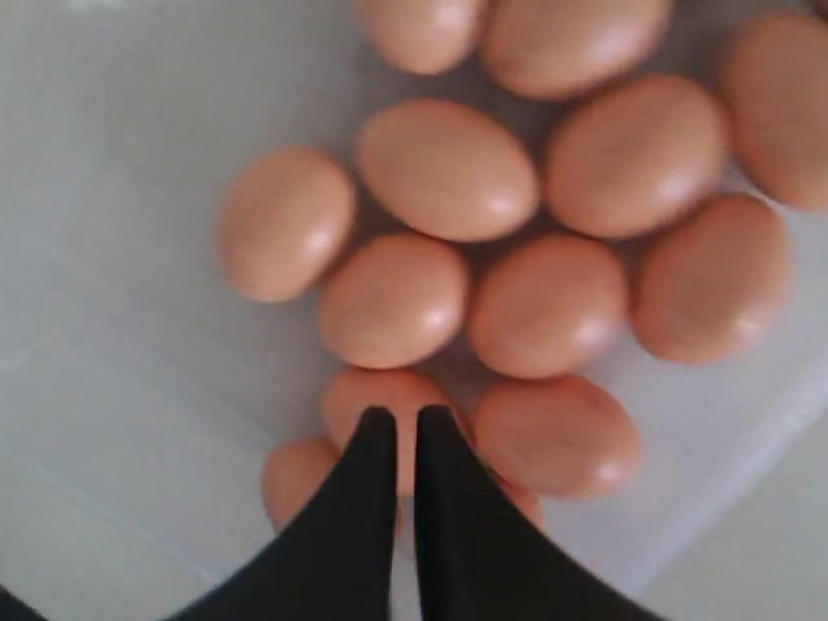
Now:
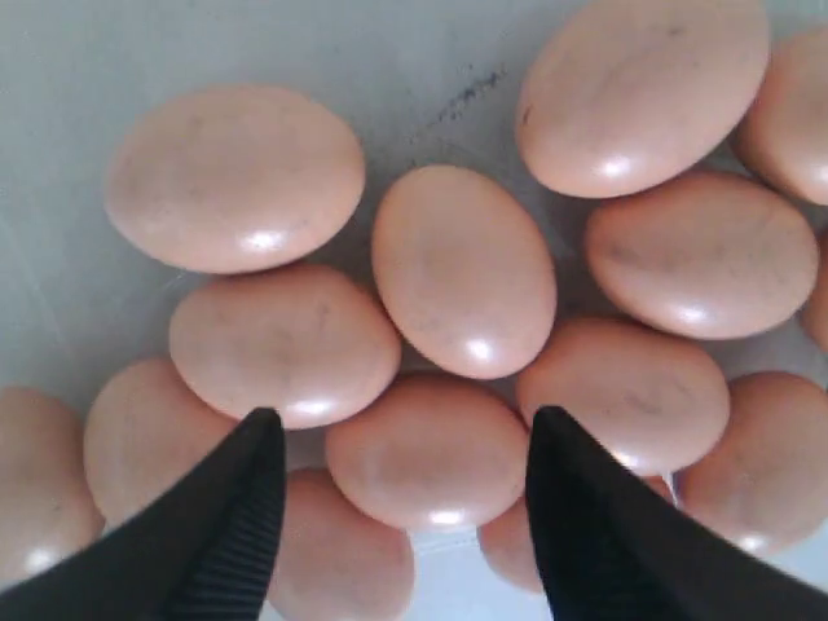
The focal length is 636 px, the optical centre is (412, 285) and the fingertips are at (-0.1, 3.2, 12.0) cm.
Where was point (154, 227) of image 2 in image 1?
[264, 283]
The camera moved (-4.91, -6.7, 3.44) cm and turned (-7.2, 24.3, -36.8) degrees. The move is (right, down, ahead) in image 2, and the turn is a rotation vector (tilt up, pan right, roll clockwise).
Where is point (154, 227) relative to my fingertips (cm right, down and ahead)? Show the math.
Same point in image 1: (264, 283)
Lens distortion: small
Corrected for the turn = (264, 283) rotated by (7.2, -24.3, 36.8) degrees = (12, -9)
Shift in y = -9 - 227 = -236 px
Pixels from centre = -9 - 285 = -294 px
Depth = (focal length × move down - pixels from centre × move ahead) / shift = (636 × (-6.7) - (-294) × 3.44) / (-236) = (-4261.2 - (-1011.36)) / (-236) = -3249.84 / (-236) = 13.8 cm
Right of the camera = (x - centre x) × depth / focal length = (154 - 412) × 13.8 / 636 = -5.6 cm
Down from the camera = (y - centre y) × depth / focal length = (227 - 285) × 13.8 / 636 = -1.3 cm
From the fingertips = (right, down, depth) - fingertips = (-5.6, -1.3, 13.8) - (-0.1, 3.2, 12.0) = (-5.5, -4.5, 1.8) cm
Would closing now pinch that exact spot? no
